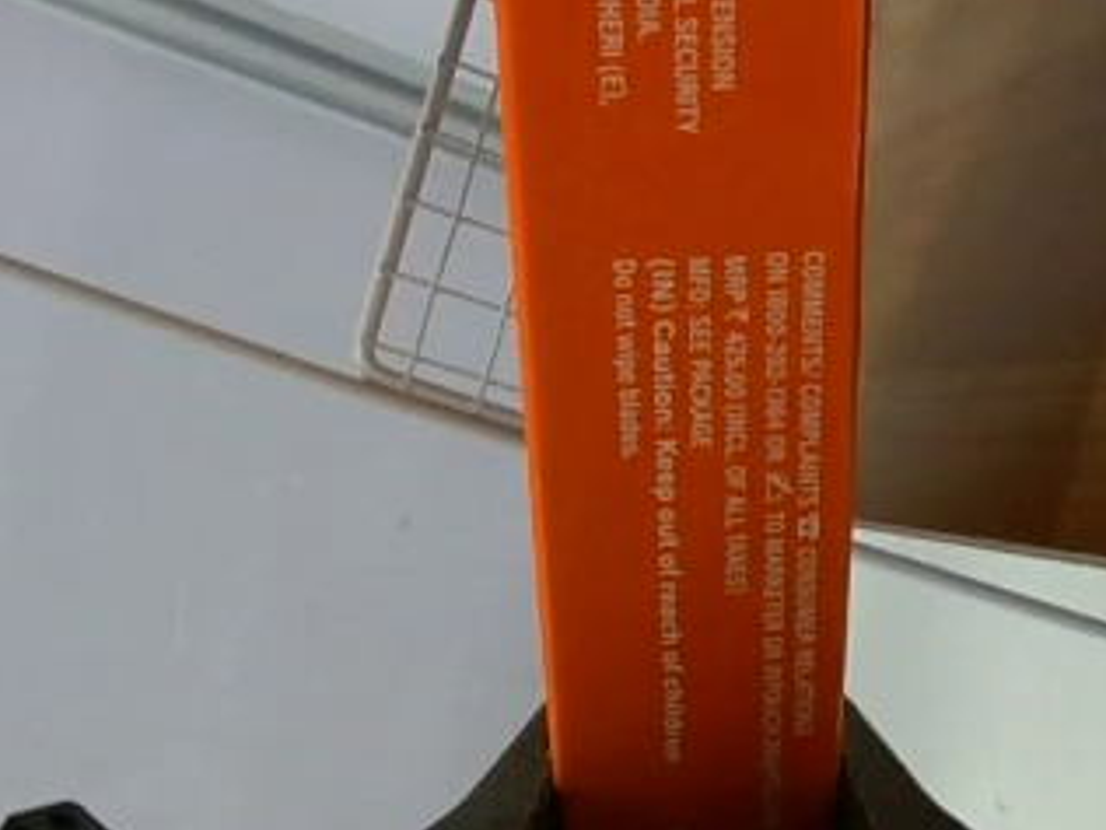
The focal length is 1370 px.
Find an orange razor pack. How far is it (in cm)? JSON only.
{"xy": [673, 316], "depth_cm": 9.7}
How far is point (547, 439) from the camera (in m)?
0.10
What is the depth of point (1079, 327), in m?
0.16
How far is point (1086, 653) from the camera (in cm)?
52.7
